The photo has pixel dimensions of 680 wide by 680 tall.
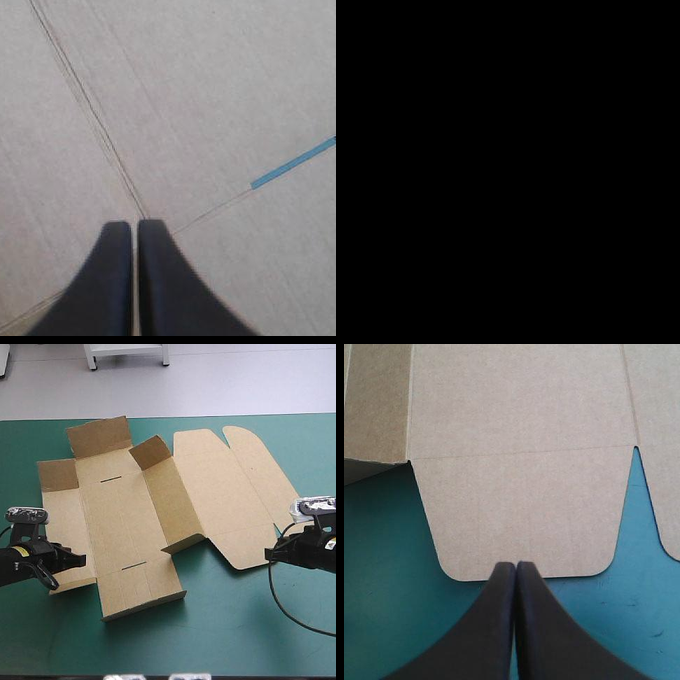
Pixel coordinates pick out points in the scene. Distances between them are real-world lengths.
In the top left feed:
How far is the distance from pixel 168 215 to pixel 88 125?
2.44 inches

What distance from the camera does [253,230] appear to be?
27.0 centimetres

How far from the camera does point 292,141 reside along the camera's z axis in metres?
0.283

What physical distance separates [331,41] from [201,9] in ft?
0.265

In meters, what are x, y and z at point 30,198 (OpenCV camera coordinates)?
(-0.067, 0.015, 0.243)

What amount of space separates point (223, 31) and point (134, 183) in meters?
0.102

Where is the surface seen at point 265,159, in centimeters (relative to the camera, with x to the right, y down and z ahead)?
(5.3, -0.5, 27.8)

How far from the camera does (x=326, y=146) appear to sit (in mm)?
288

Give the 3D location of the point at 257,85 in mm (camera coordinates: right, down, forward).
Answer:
(50, -47, 283)

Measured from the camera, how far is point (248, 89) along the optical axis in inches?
11.08

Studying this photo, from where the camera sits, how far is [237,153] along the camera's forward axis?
0.274 m

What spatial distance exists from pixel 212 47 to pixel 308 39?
6.0 centimetres

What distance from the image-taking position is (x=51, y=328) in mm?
75

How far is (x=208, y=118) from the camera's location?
273 millimetres

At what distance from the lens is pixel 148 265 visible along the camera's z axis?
0.095 m

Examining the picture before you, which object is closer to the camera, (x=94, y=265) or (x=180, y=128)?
(x=94, y=265)

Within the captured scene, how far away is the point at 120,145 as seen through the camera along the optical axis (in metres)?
0.258

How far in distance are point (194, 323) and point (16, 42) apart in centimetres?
21.2

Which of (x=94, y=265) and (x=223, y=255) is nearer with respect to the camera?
(x=94, y=265)

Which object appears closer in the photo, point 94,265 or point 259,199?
point 94,265
